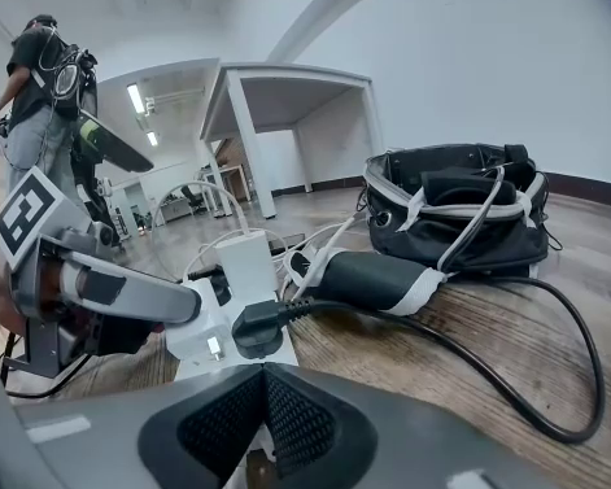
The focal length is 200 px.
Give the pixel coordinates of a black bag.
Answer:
(458, 206)

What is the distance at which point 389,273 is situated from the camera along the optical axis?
13.0cm

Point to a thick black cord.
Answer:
[494, 375]

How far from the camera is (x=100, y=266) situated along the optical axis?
0.080 m

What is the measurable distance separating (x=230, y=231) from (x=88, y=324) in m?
0.814

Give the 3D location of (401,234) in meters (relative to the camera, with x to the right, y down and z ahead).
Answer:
(0.121, -0.015, 0.243)

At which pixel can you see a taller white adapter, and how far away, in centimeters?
(241,262), 18.5 centimeters

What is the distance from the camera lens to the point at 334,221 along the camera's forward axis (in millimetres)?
623

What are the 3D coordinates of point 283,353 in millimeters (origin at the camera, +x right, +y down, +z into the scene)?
(-14, 81, 131)

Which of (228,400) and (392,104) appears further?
(392,104)

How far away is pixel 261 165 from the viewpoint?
881 millimetres

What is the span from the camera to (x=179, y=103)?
3706mm

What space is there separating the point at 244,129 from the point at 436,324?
3.189 ft

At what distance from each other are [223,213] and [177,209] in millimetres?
4432

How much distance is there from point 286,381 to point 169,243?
1.254m

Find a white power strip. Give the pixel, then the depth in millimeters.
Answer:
[195,337], 120 millimeters

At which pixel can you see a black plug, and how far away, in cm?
(256, 323), 12.9 cm

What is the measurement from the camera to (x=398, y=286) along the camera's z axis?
0.397ft

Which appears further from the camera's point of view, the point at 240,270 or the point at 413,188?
the point at 413,188

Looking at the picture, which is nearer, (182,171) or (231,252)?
(231,252)

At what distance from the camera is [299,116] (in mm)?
1710

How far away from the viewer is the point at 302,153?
2057 mm
